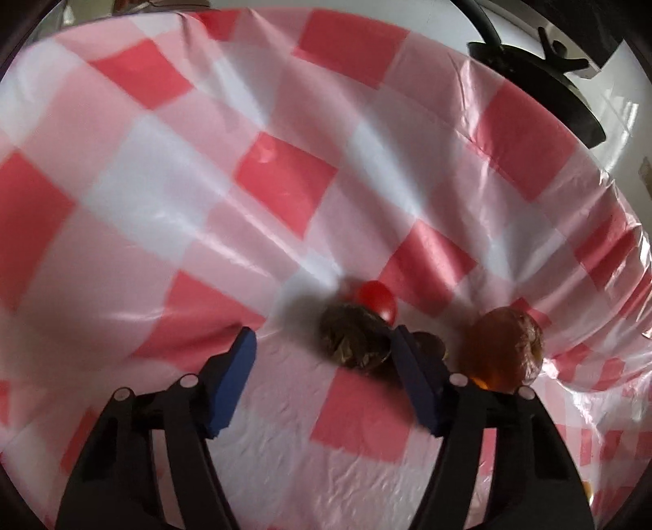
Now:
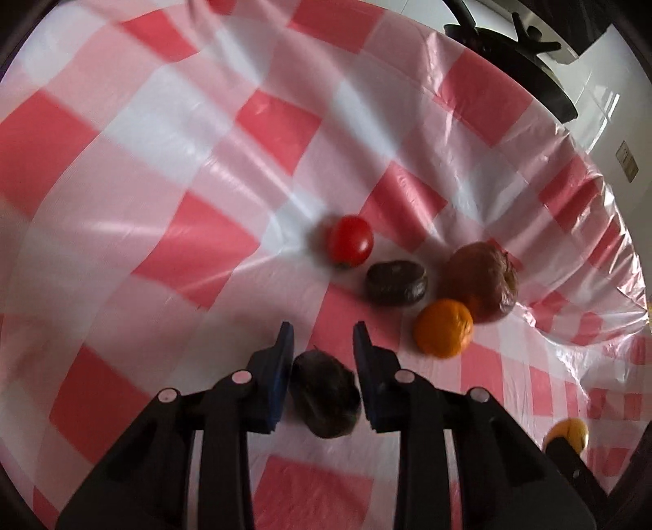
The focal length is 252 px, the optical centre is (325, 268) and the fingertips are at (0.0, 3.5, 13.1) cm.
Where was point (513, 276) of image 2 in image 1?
[540, 344]
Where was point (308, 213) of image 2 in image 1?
[323, 280]
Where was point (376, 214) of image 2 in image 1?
[397, 276]
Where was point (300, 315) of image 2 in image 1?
[308, 396]
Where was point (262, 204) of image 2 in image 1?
[267, 277]
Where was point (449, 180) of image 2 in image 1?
[481, 240]
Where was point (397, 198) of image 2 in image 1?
[421, 260]
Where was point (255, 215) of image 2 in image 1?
[260, 291]
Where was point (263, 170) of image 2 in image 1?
[268, 236]
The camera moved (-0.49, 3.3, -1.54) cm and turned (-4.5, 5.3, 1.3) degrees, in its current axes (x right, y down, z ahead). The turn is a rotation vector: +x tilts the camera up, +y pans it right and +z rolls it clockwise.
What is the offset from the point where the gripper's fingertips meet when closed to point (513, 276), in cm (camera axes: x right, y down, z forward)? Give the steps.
Same point in image 1: (540, 344)
Lens distortion: too large to triangulate
Estimated depth: about 15.3 cm
Right of the camera: about 14.4 cm
Down from the camera: about 0.6 cm
Offset = (right, down, depth) - fingertips = (14.4, 0.6, 15.3) - (0.0, 3.5, 13.1) = (14.4, -2.9, 2.2) cm
Is that point where the fingertips would close? no
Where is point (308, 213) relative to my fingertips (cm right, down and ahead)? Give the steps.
Same point in image 1: (323, 280)
Lens distortion: small
Without the rotation = (323, 280) rotated by (4.5, -5.3, -1.3) degrees = (300, 261)
Disparity in y = 261 - 213 = 48 px
Pixels from centre = 261 - 268 = -7 px
Depth = (focal length * move down - pixels from centre * move ahead) / disparity = (252 * 3.3 - (-7) * (-1.54)) / 48 = (831.6 - 10.78) / 48 = 820.82 / 48 = 17.1 cm
Right of the camera = (x - centre x) * depth / focal length = (308 - 325) * 17.1 / 252 = -1.2 cm
Down from the camera = (y - centre y) * depth / focal length = (213 - 268) * 17.1 / 252 = -3.7 cm
Offset = (right, down, depth) - fingertips = (-1.2, -3.7, 17.1) - (0.0, 3.5, 13.1) = (-1.2, -7.2, 4.0) cm
Is that point where the fingertips would close? no
